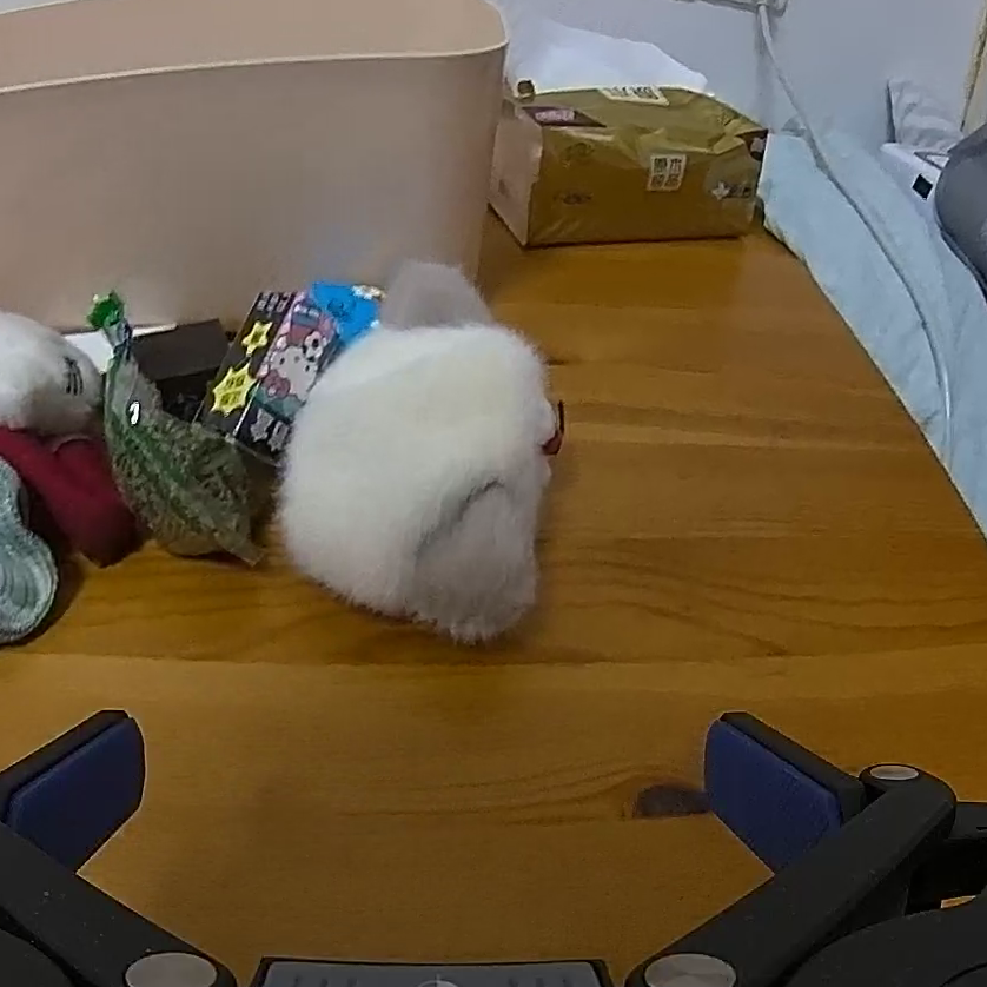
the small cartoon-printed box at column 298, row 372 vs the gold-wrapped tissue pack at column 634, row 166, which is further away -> gold-wrapped tissue pack
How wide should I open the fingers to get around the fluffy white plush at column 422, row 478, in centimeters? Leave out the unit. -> 7.4
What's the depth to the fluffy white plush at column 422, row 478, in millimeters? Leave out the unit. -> 225
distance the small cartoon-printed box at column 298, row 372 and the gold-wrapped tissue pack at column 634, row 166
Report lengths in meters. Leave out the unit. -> 0.224
